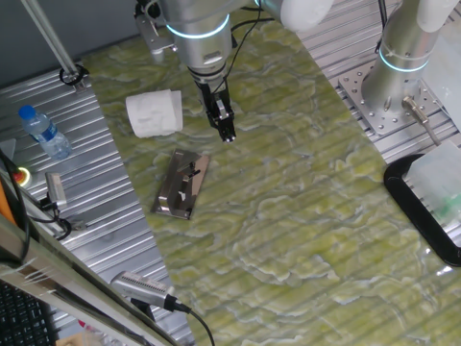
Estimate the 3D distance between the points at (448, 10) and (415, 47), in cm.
10.8
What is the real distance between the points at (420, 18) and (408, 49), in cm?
9.7
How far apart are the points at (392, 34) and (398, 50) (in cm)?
4.0
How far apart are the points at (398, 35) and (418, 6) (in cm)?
10.6
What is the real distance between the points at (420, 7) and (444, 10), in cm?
6.0
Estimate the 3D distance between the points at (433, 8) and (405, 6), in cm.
6.8
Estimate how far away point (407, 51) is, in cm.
102.4
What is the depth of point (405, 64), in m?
1.06
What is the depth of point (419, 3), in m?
0.89
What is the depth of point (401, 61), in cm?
105.7
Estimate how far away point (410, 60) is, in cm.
104.7
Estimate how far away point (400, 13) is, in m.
0.97
